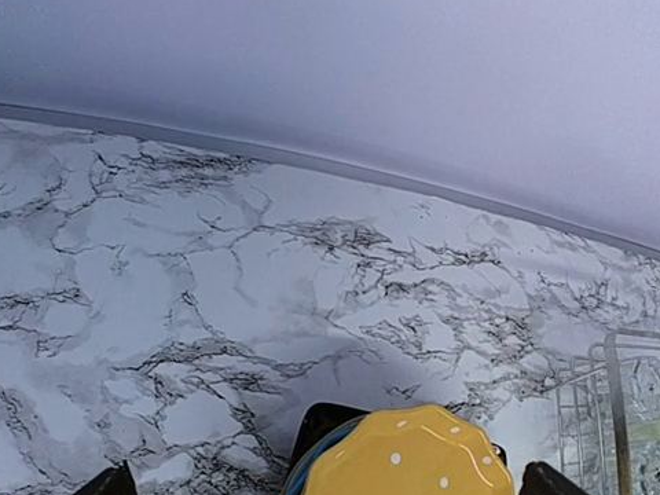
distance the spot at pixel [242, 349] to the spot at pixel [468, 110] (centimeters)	30.4
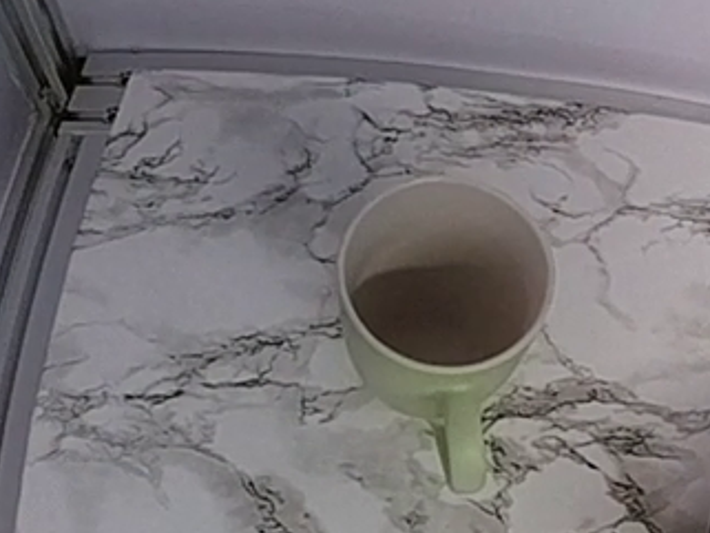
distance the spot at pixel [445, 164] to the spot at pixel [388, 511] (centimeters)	19.4
